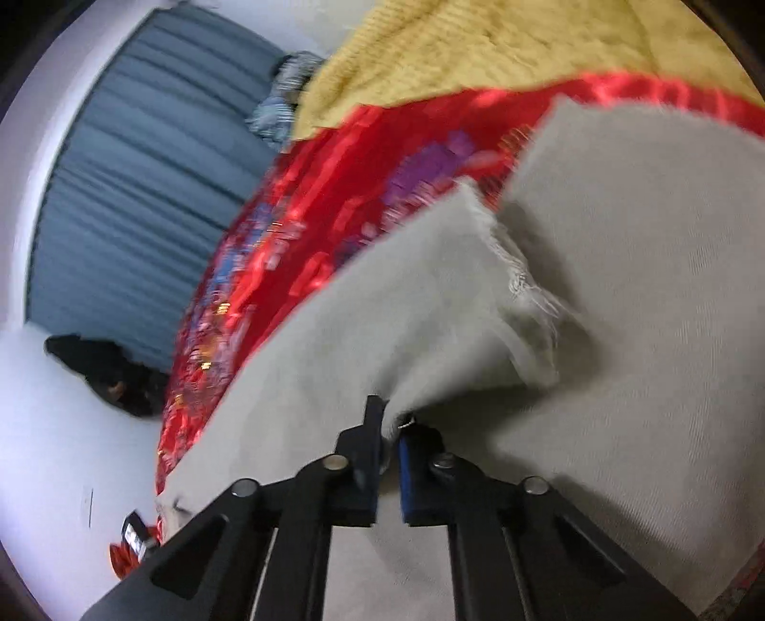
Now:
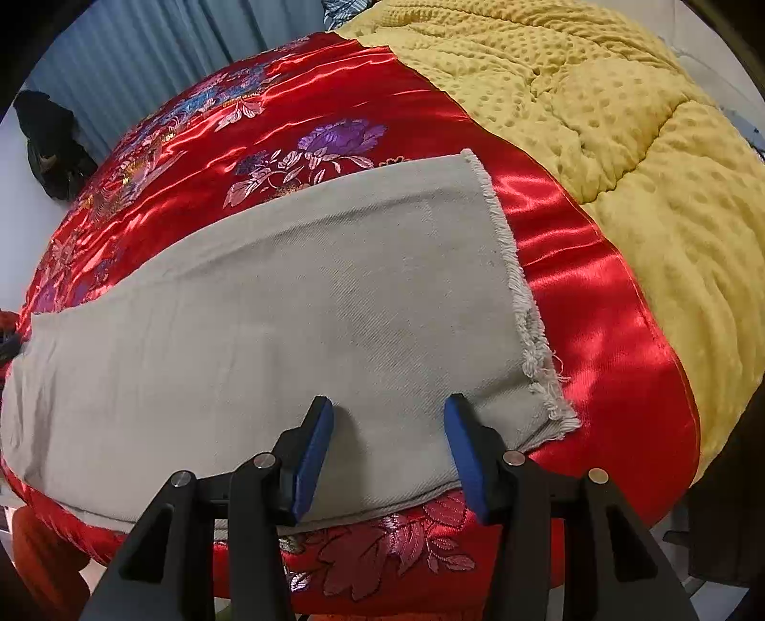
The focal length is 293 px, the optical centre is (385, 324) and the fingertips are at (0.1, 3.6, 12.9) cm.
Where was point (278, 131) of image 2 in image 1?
[345, 216]
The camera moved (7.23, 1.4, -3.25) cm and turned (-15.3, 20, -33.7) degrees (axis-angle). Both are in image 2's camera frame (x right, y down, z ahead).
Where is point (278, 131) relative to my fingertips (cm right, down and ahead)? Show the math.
Match in image 1: (345, 216)
Lens distortion: too large to triangulate
Depth ≈ 21.7 cm
Right of the camera ≈ -10.0 cm
Down from the camera ≈ -18.0 cm
Offset = (right, down, depth) - fingertips = (-10.0, -18.0, 21.7) - (0.1, 3.6, 12.9) = (-10.1, -21.6, 8.8) cm
Is that point where the fingertips would close? no
